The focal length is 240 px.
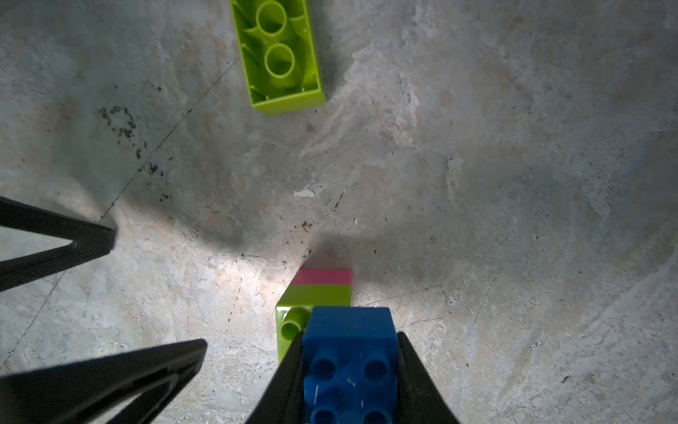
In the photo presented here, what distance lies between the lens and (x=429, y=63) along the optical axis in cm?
11.8

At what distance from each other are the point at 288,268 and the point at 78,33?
0.504ft

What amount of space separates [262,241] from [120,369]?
0.231 feet

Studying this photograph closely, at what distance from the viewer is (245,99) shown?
12.2 centimetres

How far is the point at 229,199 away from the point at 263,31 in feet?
0.250

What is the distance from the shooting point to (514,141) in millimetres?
122

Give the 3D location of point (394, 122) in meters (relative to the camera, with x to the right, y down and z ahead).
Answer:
(0.025, -0.042, 0.122)

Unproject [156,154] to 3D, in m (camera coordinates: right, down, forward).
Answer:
(-0.101, -0.027, 0.127)

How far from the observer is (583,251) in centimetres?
12.9

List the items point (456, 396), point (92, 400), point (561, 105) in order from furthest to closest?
point (456, 396) > point (561, 105) > point (92, 400)

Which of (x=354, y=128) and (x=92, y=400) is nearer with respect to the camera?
(x=92, y=400)

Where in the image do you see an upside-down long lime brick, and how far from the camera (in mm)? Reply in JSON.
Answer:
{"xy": [281, 59], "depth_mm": 105}

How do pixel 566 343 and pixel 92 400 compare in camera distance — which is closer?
pixel 92 400

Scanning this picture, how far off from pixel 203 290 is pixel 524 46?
207 millimetres

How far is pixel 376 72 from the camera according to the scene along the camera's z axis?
11.9 cm

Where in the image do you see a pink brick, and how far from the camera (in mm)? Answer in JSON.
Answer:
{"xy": [325, 276], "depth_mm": 126}

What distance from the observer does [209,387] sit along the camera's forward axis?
5.72 inches

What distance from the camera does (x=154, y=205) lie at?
131 mm

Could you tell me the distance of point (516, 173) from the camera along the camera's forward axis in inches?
4.89

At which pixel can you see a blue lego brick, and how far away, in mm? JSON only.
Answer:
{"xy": [350, 352], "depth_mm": 76}
